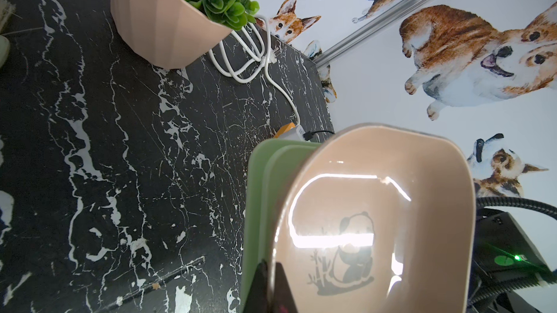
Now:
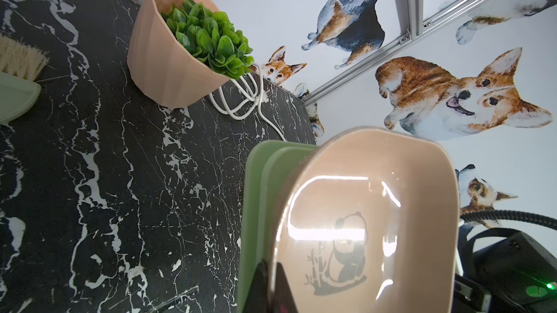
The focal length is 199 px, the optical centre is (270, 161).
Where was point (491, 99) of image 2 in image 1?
[538, 56]
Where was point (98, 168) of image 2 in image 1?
[88, 137]
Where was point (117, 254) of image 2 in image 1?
[117, 227]
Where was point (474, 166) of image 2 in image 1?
[502, 136]
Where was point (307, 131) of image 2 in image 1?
[318, 97]
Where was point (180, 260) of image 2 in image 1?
[184, 232]
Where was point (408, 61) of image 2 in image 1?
[441, 11]
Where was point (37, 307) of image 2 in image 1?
[37, 280]
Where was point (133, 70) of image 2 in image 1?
[118, 22]
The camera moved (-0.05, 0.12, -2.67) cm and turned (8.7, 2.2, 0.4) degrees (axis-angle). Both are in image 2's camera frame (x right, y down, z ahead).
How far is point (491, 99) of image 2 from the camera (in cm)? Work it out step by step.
In image 1: (538, 56)
Lens distortion: small, but non-square pixels can throw off triangulation
Estimated depth ≈ 54.1 cm
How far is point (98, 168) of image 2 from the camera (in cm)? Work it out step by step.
In image 1: (88, 137)
Lens distortion: small
Without the rotation = (88, 137) rotated by (-8.7, -2.2, -0.4) degrees = (75, 168)
Disparity in x = 75 − 98 = -23 px
Pixels from centre = 75 − 270 = -195 px
Depth = (focal length × move right − pixels from centre × move ahead) ÷ disparity = (199 × (-0.05) − (-195) × (-2.67)) ÷ (-23) = (-9.95 − 520.65) ÷ (-23) = -530.6 ÷ (-23) = 23.1 cm
